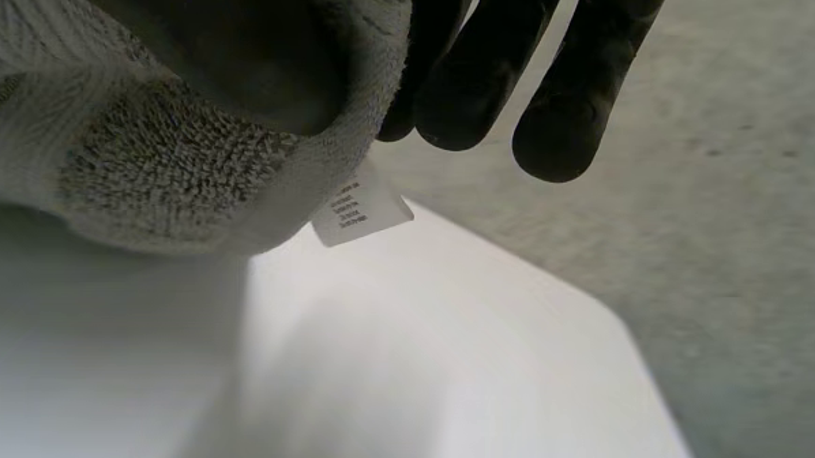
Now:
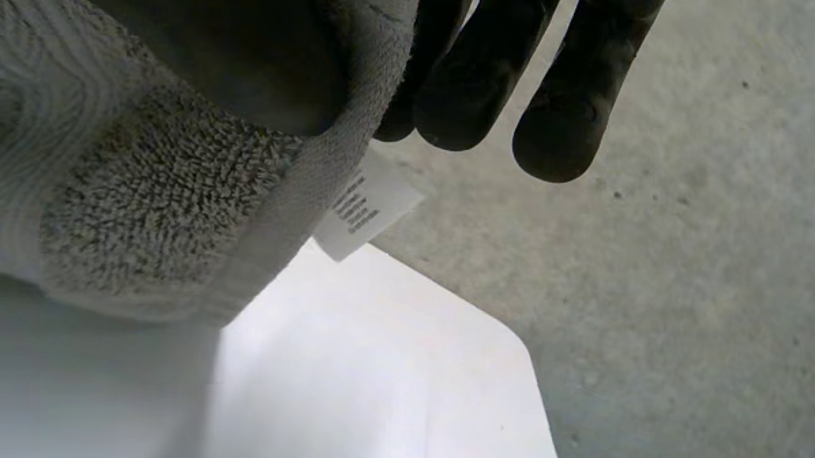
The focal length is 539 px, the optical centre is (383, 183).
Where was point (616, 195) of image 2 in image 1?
[712, 153]
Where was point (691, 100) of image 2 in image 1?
[795, 42]
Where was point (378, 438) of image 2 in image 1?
[493, 408]
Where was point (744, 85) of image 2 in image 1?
out of view
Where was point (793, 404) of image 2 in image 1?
out of view
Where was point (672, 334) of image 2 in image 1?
[782, 301]
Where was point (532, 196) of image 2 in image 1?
[618, 160]
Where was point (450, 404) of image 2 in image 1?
[558, 375]
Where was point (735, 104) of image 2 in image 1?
out of view
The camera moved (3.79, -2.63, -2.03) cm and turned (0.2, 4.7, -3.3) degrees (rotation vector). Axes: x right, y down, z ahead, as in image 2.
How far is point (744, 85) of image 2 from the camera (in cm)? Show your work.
Same point in image 1: out of view, so can't triangulate
Depth by eye ≈ 59.0 cm
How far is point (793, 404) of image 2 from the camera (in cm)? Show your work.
Same point in image 1: out of view, so can't triangulate
Depth by eye ≈ 66.1 cm
